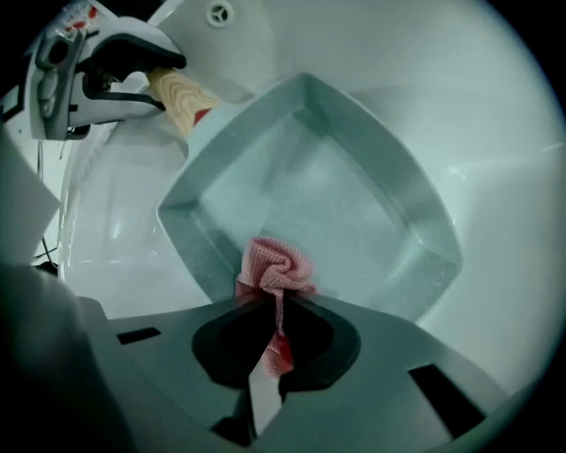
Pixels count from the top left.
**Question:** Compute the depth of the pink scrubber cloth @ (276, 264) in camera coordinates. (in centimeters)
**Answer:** About 10.1 cm from the camera.

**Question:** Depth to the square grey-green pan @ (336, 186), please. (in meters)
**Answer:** Its depth is about 0.103 m.

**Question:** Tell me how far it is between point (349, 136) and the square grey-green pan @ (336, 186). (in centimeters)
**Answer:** Around 4.3 cm, point to point.

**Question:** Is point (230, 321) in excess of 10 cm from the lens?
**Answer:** No.

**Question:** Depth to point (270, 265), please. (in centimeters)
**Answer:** About 10.2 cm.

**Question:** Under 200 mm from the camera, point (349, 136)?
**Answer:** Yes.

